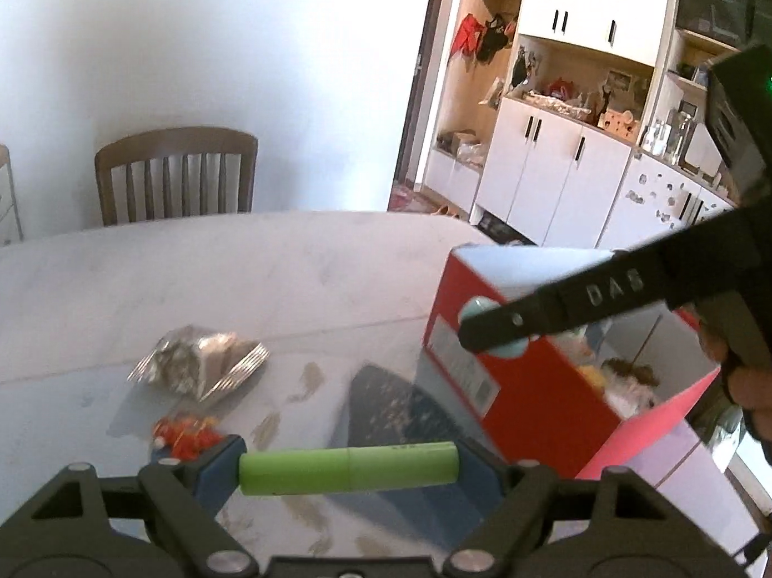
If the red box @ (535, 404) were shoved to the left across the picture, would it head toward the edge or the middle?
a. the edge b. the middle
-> b. the middle
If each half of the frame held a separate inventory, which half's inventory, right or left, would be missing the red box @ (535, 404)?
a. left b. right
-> a. left
